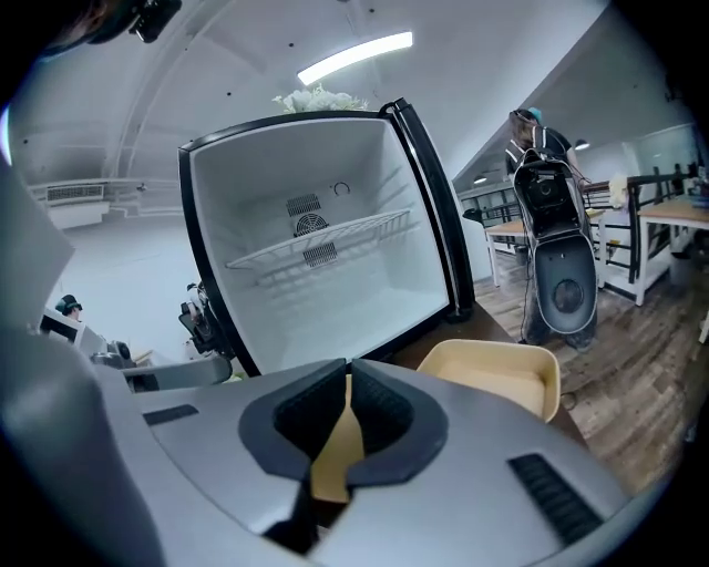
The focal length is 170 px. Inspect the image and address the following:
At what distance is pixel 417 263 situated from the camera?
1.241 ft

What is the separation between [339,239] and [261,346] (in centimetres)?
33.5

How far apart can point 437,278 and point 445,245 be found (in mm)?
74

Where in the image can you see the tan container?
(338, 460)

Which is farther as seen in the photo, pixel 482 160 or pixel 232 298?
pixel 482 160

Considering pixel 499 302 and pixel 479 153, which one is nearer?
pixel 499 302

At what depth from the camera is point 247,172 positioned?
0.894 ft

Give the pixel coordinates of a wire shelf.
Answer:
(321,239)

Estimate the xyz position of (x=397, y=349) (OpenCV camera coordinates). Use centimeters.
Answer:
(8.6, 13.7, 30.3)

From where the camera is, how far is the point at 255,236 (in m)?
0.395

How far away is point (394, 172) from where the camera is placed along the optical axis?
32.2 cm

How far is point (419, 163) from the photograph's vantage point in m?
0.282

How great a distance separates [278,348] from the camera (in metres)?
0.315

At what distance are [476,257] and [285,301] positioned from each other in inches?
18.49

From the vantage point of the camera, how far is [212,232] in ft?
0.670

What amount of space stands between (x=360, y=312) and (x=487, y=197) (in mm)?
4945

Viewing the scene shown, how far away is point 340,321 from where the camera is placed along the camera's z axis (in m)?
0.420

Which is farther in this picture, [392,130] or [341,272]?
[341,272]

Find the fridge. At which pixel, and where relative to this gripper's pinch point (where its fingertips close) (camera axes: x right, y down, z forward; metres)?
(332, 320), offset (-0.046, 0.061, 0.336)

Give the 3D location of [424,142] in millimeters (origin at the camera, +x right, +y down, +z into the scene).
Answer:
(141, -264, 257)
